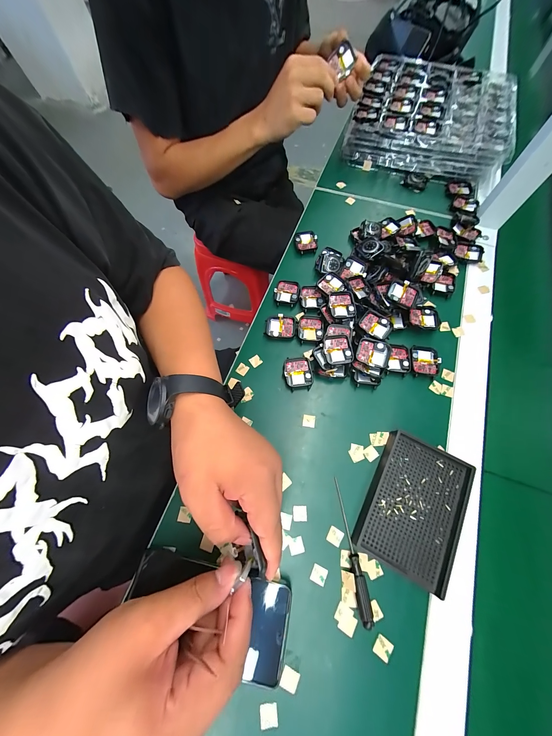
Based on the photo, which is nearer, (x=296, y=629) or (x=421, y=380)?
(x=296, y=629)

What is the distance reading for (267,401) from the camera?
33.6cm

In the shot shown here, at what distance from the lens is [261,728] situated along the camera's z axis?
0.728 ft

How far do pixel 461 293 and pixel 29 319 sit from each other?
507mm

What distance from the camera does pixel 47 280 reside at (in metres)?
0.170

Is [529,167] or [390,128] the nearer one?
[529,167]

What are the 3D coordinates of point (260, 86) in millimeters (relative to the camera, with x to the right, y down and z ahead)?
(-34, -609, 531)

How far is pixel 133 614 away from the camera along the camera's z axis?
16.2 cm

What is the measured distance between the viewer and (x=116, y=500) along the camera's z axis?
0.245 metres

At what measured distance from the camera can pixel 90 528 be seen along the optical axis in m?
0.221

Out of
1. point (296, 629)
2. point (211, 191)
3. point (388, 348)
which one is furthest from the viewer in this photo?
point (211, 191)

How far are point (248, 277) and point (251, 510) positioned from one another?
829 mm

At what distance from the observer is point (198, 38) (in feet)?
1.299

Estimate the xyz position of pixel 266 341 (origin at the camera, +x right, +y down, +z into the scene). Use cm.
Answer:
(-1.4, -4.0, 36.8)

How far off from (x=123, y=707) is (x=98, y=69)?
2.921 m

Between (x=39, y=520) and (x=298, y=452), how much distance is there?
9.49 inches

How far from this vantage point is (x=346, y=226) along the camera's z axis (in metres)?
0.497

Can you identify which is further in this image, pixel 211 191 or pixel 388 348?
pixel 211 191

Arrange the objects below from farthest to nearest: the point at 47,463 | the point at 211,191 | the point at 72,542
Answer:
the point at 211,191 → the point at 72,542 → the point at 47,463

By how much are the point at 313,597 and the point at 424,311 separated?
1.263 feet

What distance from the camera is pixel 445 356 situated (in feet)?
1.141

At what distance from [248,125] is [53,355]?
0.506 metres

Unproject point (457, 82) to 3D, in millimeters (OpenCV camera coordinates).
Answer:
(365, -573, 492)
